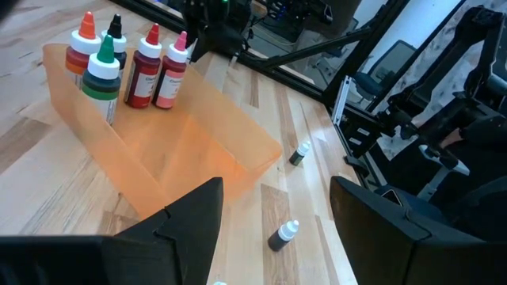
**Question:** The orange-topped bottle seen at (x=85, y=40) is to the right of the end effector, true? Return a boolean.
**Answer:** False

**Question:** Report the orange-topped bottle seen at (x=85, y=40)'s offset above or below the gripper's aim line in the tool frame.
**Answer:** Up 6.8 centimeters

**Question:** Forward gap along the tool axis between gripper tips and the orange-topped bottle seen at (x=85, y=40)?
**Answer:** Approx. 19.4 centimeters

